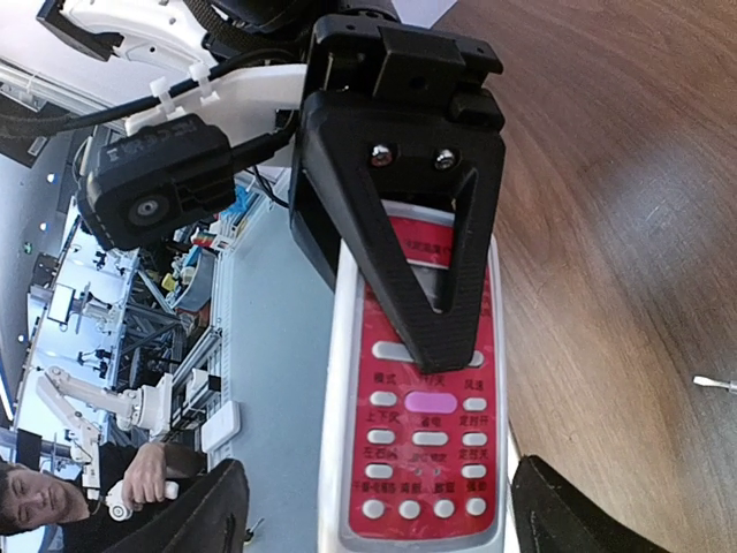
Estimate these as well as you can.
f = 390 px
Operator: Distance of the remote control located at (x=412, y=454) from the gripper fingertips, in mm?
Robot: 12 mm
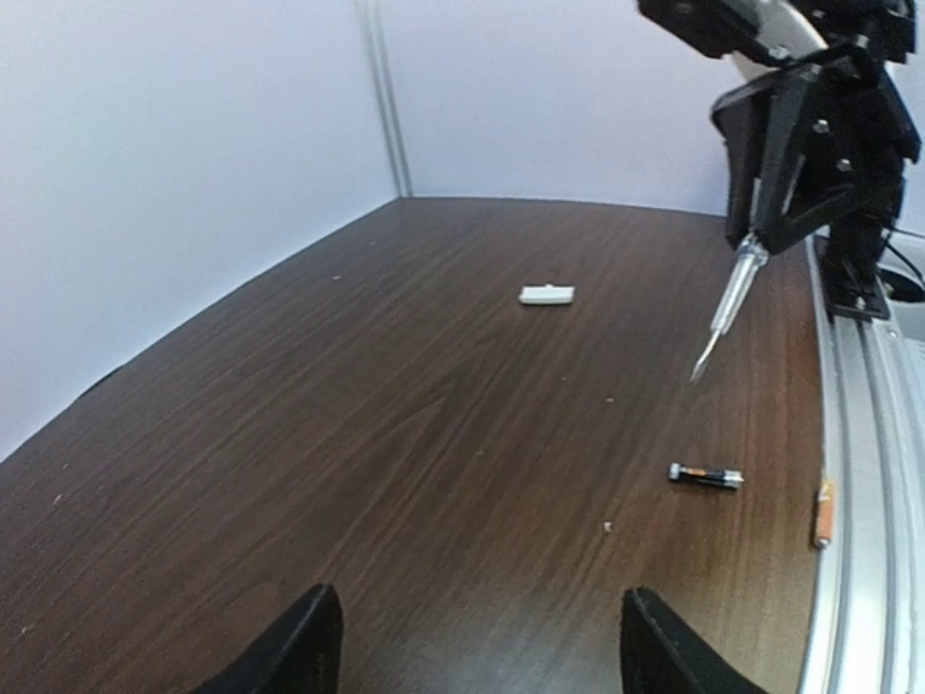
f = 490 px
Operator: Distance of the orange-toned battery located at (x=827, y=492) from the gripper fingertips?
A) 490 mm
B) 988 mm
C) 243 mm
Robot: C) 243 mm
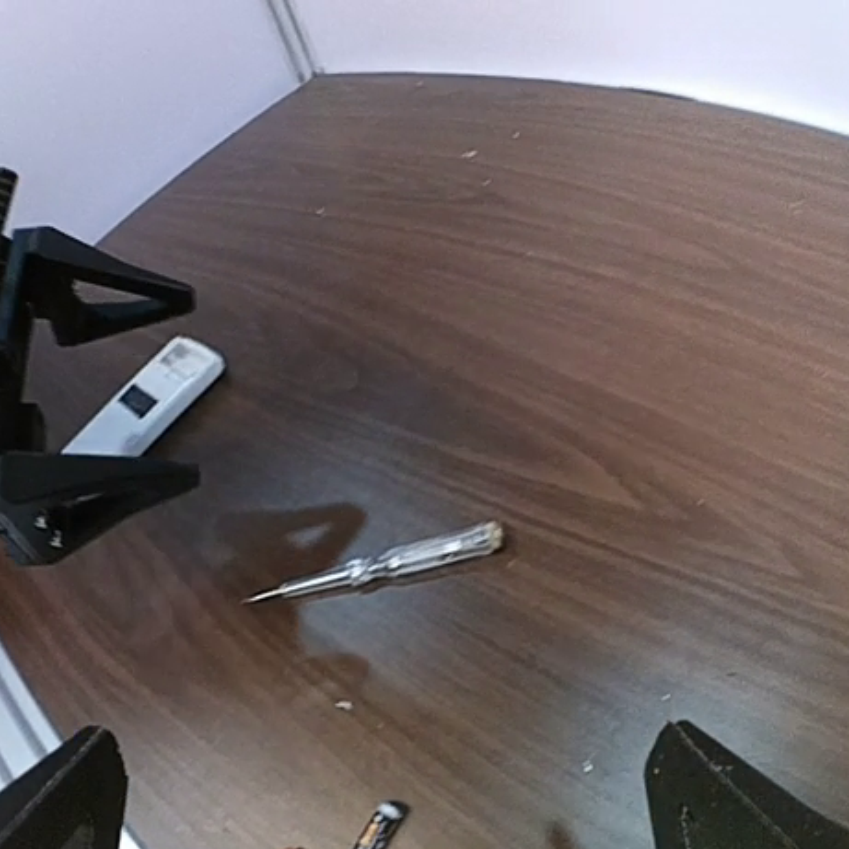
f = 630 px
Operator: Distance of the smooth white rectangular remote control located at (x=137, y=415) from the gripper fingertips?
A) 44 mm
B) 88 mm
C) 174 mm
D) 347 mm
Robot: D) 347 mm
